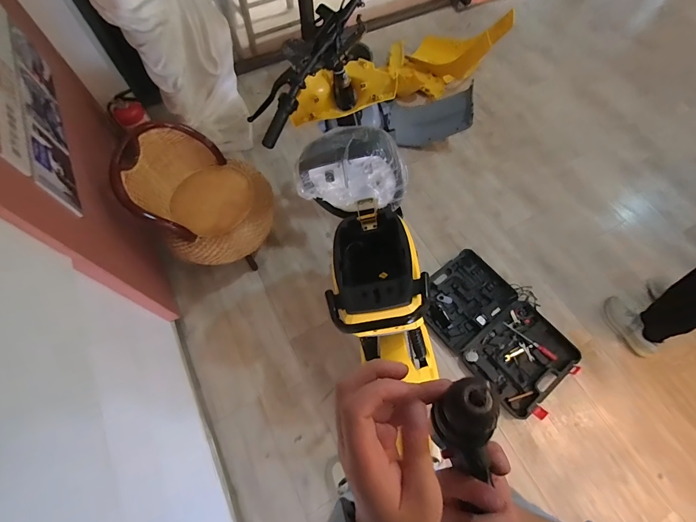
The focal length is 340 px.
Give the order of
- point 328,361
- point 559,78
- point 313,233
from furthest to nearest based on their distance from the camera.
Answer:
point 559,78 > point 313,233 > point 328,361

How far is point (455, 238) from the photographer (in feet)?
5.62

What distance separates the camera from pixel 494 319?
1.52 m

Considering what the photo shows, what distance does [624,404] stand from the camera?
1453mm

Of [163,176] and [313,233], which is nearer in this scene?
[163,176]

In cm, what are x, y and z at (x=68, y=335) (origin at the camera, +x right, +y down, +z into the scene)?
(-58.7, 15.7, 72.5)

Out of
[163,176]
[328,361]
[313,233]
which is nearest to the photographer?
[163,176]

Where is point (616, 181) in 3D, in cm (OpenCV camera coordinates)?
(151.2, -44.9, 193.8)

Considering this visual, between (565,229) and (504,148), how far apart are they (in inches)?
24.27

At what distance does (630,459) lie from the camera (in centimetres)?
137.5

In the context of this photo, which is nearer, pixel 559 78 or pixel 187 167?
pixel 187 167

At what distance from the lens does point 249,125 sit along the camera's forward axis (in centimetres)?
184.3

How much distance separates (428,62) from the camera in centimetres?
197.3

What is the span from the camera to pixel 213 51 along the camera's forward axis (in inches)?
58.66

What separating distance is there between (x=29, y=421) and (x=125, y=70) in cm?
179.2

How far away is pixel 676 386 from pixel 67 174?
2.45m

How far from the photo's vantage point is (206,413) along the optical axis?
1355 mm

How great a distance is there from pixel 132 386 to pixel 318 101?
98.6cm

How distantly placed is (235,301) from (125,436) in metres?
0.77

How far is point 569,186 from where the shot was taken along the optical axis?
2005mm

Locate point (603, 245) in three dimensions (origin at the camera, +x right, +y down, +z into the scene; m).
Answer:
(1.271, -0.075, 1.713)

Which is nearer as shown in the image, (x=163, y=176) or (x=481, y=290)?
(x=163, y=176)

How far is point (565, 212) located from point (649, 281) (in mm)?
483
